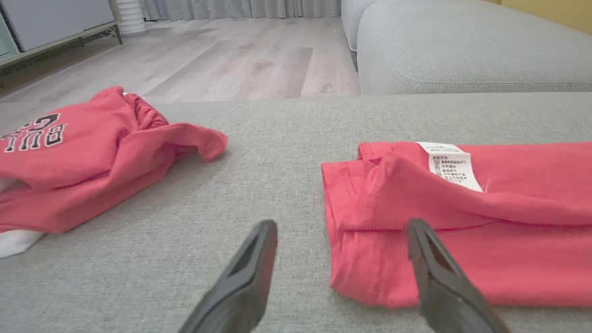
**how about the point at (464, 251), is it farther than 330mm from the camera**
no

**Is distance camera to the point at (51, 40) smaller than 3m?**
yes

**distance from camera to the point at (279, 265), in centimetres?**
Around 17.3cm.

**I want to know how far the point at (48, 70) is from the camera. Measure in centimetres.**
That's 217.5cm.

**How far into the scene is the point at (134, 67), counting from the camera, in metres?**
Around 2.125m.

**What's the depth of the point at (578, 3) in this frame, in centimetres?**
It's roughly 88.5cm from the lens.

